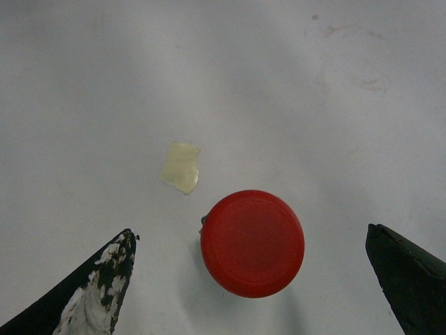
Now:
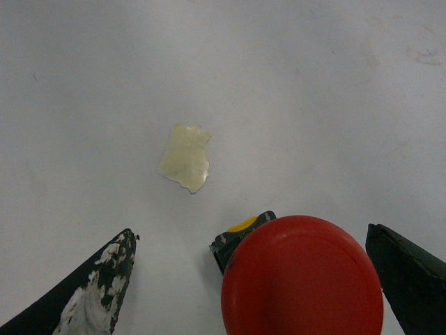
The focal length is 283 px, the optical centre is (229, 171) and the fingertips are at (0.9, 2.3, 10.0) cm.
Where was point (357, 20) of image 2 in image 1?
[313, 58]
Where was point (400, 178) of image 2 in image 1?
[351, 178]
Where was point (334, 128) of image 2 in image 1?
[297, 141]
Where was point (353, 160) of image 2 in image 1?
[313, 166]
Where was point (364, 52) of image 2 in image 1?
[319, 82]
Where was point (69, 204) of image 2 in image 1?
[89, 205]
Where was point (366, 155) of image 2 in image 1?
[323, 162]
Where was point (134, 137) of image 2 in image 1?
[139, 152]
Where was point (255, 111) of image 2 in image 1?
[234, 130]
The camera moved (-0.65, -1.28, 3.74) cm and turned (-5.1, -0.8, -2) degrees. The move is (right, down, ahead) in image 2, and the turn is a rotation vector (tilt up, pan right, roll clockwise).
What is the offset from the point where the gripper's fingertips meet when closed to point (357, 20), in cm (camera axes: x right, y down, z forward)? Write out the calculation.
Match in image 1: (313, 58)
Lens distortion: small
With the camera's turn undone = (313, 58) rotated by (5.1, 0.8, 2) degrees = (325, 30)
Shift in x = 325 - 357 = -32 px
Pixels from centre = 325 - 229 = 96 px
Depth = (focal length * move right - pixels from centre * move ahead) / shift = (283 * (-0.65) - 96 * 3.74) / (-32) = (-183.95 - 359.04) / (-32) = -542.99 / (-32) = 17.0 cm
Right of the camera = (x - centre x) * depth / focal length = (357 - 229) * 17.0 / 283 = 7.7 cm
Down from the camera = (y - centre y) * depth / focal length = (20 - 171) * 17.0 / 283 = -9.1 cm
Offset = (right, down, depth) - fingertips = (7.7, -9.1, 17.0) - (0.9, 2.3, 10.0) = (6.8, -11.4, 7.0) cm
If I closed now, would that point be between the fingertips? no
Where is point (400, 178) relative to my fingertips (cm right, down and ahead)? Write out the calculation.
Match in image 1: (351, 178)
Lens distortion: small
With the camera's turn undone = (351, 178) rotated by (5.1, 0.8, 2) degrees = (356, 157)
Shift in x = 356 - 400 = -44 px
Pixels from centre = 356 - 229 = 127 px
Depth = (focal length * move right - pixels from centre * move ahead) / shift = (283 * (-0.65) - 127 * 3.74) / (-44) = (-183.95 - 474.98) / (-44) = -658.93 / (-44) = 15.0 cm
Right of the camera = (x - centre x) * depth / focal length = (400 - 229) * 15.0 / 283 = 9.1 cm
Down from the camera = (y - centre y) * depth / focal length = (178 - 171) * 15.0 / 283 = 0.4 cm
Offset = (right, down, depth) - fingertips = (9.1, 0.4, 15.0) - (0.9, 2.3, 10.0) = (8.2, -1.9, 5.0) cm
If I closed now, would that point be between the fingertips? no
